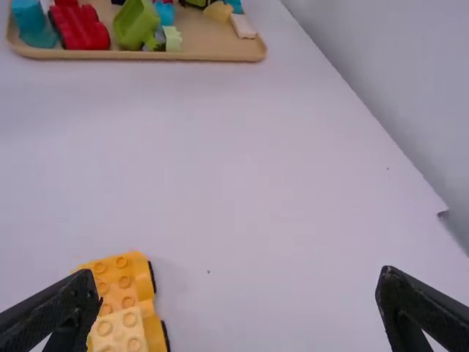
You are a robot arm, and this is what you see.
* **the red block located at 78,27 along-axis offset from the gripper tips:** 14.4 in
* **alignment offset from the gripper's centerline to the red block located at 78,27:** left 8.5 in; up 3.5 in
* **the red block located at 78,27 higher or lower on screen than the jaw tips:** higher
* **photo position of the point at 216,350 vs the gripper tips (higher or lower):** lower
